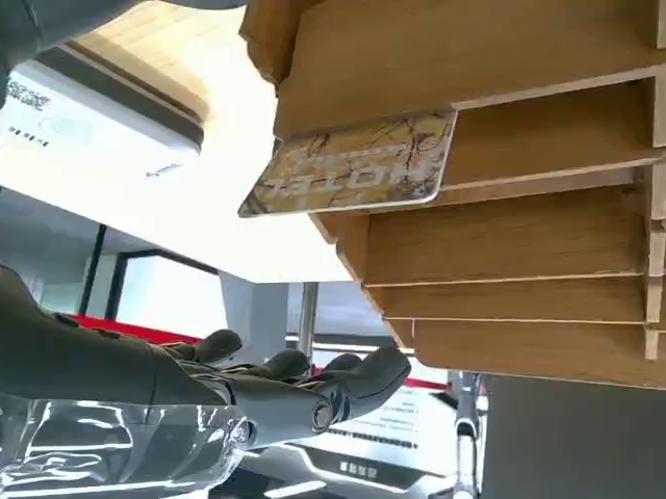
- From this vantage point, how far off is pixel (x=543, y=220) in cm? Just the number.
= 17.3
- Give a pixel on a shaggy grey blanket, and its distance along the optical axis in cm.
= Not in view
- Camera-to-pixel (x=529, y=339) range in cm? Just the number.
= 21.0
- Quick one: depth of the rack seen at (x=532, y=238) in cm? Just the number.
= 17.3
